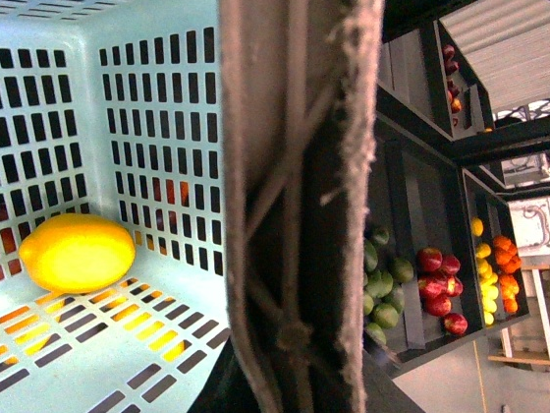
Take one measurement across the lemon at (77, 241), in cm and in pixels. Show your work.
True span ≈ 6.0 cm
Opposite edges: (77, 213), (77, 293)
Apparent span = 293 − 213 = 80 px
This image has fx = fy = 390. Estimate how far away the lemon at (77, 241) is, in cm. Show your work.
Distance = focal length × true span ÷ apparent span = 390 × 6.0 ÷ 80 = 29.2 cm
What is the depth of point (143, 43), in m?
0.269
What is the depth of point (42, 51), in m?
0.288
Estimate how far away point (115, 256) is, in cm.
30.1
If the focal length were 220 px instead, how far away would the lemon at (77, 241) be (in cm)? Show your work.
Distance = focal length × true span ÷ apparent span = 220 × 6.0 ÷ 80 = 16.5 cm
